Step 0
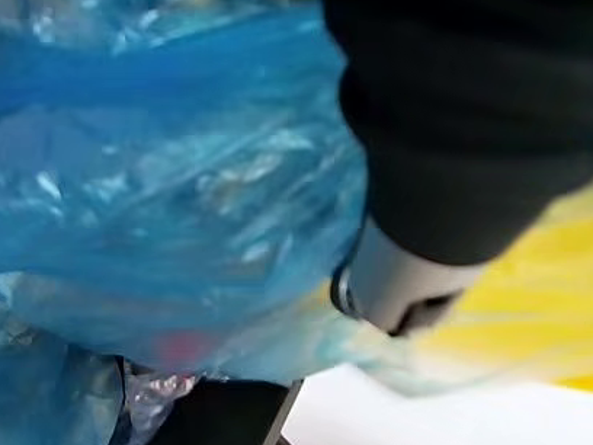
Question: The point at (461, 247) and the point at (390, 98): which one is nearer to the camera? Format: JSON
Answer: {"value": "point at (390, 98)"}

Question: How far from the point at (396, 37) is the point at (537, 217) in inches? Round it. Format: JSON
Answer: {"value_in": 2}

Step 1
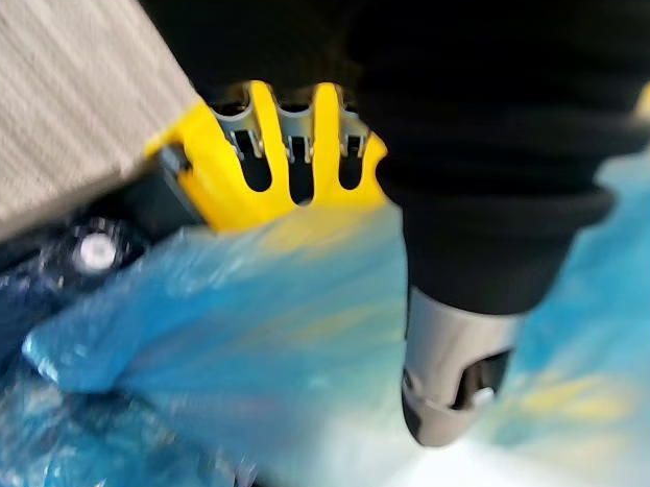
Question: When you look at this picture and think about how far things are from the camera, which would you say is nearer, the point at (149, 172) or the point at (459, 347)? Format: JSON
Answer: {"value": "point at (459, 347)"}

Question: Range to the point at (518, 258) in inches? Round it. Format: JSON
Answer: {"value_in": 2}

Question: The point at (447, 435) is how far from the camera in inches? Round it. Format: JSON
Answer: {"value_in": 3}

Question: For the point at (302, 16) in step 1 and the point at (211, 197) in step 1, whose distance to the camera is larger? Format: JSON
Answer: {"value": "point at (211, 197) in step 1"}

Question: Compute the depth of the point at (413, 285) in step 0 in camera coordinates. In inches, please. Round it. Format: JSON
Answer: {"value_in": 4}

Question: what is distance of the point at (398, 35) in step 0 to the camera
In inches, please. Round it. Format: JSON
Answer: {"value_in": 2}

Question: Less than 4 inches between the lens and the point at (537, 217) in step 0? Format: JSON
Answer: {"value": true}

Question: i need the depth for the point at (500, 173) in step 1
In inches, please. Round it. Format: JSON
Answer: {"value_in": 2}

